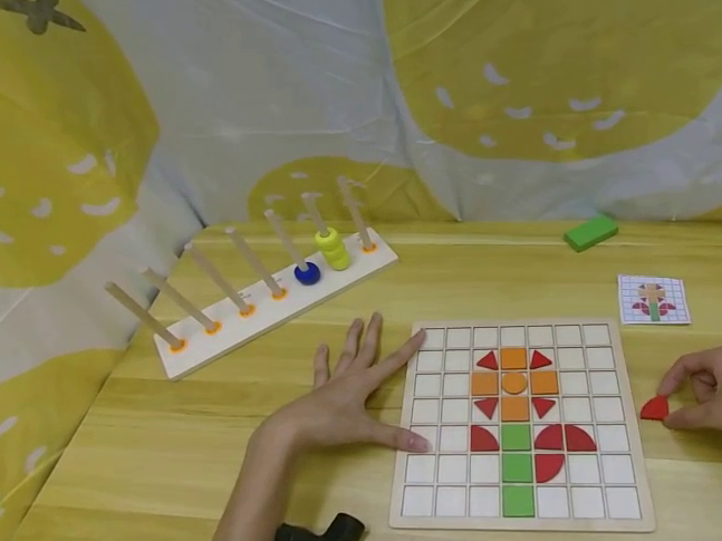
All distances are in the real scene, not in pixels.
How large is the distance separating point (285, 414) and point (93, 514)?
22.4 cm

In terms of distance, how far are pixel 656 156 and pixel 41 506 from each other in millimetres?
718

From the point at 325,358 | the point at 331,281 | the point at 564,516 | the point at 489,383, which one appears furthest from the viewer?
the point at 331,281

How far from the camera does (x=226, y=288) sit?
0.634 meters

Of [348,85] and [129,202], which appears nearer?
[348,85]

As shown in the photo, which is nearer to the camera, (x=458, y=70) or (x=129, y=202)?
(x=458, y=70)

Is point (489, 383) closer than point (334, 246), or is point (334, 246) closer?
point (489, 383)

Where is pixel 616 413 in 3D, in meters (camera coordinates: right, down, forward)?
(0.238, 0.151, 0.467)

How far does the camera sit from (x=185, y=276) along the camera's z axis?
2.445 feet

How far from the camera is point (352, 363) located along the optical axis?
575 millimetres

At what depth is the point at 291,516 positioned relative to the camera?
50.1cm

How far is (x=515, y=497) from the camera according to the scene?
44.9 centimetres

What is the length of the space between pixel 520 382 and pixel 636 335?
0.136 metres

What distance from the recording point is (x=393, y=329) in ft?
1.944

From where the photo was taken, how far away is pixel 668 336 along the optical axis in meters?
0.502

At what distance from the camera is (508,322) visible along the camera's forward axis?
56.2cm

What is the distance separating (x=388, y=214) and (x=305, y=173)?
121 millimetres

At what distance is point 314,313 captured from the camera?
2.095ft

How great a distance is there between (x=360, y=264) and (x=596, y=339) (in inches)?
11.60

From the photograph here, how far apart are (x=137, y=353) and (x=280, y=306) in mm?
170

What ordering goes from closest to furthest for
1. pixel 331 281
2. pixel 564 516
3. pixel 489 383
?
pixel 564 516 → pixel 489 383 → pixel 331 281

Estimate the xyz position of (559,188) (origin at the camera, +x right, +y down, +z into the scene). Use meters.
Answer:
(0.238, -0.110, 0.602)

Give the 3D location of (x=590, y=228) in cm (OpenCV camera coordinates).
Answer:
(27.6, -5.6, 59.8)
